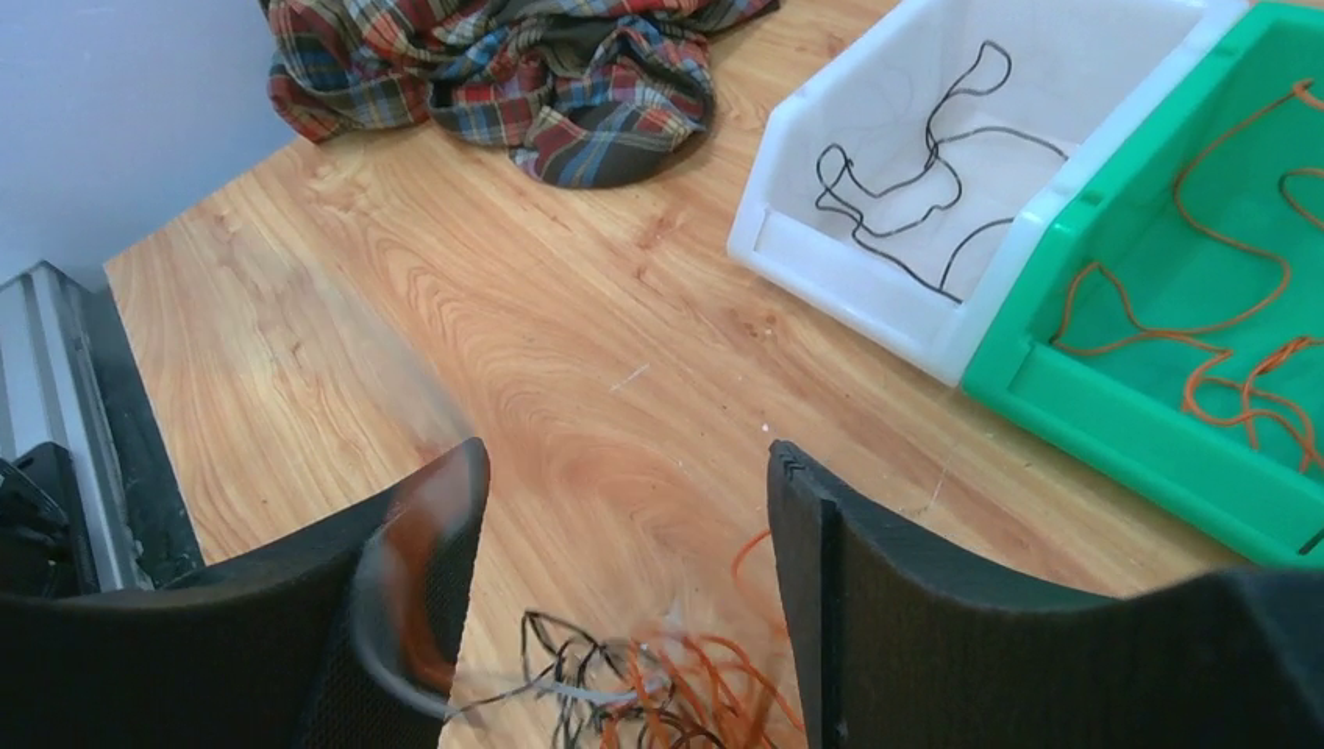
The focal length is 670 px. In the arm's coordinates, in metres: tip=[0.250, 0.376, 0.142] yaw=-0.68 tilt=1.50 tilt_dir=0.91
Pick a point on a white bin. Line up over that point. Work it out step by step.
White bin: at (843, 287)
Spot straight below the gripper: (717, 621)
Gap right in the image ≈ 0.064 m
Gap up in the image ≈ 0.118 m
Image right, in the arm's axes = (cos(yaw), sin(yaw)) = (cos(-0.68), sin(-0.68)) = (0.778, -0.629)
Image up, in the arm's axes = (-sin(yaw), cos(yaw)) = (0.629, 0.778)
Move = gap right × image right + gap up × image up = 0.064 × (0.778, -0.629) + 0.118 × (0.629, 0.778) = (0.124, 0.052) m
New position = tip + move = (0.250, 0.376) + (0.124, 0.052) = (0.374, 0.428) m
Length of the move = √(0.124² + 0.052²) = 0.134 m
Lined up before moving (within 0.02 m)? 0.134 ≥ 0.02, so no
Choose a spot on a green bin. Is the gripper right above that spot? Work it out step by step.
Green bin: at (1124, 429)
Spot straight below the gripper: (717, 621)
Gap right in the image ≈ 0.142 m
Gap up in the image ≈ 0.040 m
Image right, in the arm's axes = (cos(yaw), sin(yaw)) = (cos(-0.68), sin(-0.68)) = (0.778, -0.629)
Image up, in the arm's axes = (-sin(yaw), cos(yaw)) = (0.629, 0.778)
Move = gap right × image right + gap up × image up = 0.142 × (0.778, -0.629) + 0.040 × (0.629, 0.778) = (0.136, -0.058) m
New position = tip + move = (0.250, 0.376) + (0.136, -0.058) = (0.386, 0.318) m
Length of the move = √(0.136² + (-0.058)²) = 0.148 m
Lined up (within 0.02 m)? 0.148 ≥ 0.02, so no
